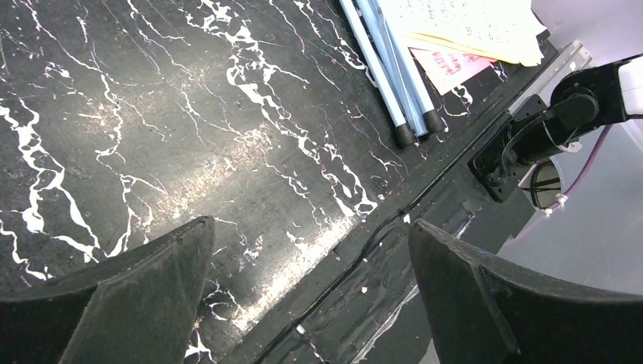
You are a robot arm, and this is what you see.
Prompt: Please identify which of the spot at (572, 104) and the spot at (184, 183) is nearest the camera.
Response: the spot at (184, 183)

Prompt: Give me the depth of the spot at (402, 213). [centimeters]
Response: 38.2 centimeters

Prompt: Which is more close to camera, the spot at (434, 112) or the spot at (262, 203)?
Response: the spot at (262, 203)

Prompt: Depth of the spot at (22, 40) from the viewer in centimeters?
Response: 28.4 centimeters

Prompt: how far away is the spot at (299, 101) from the camera in this shot
[centimeters]
Response: 36.5 centimeters

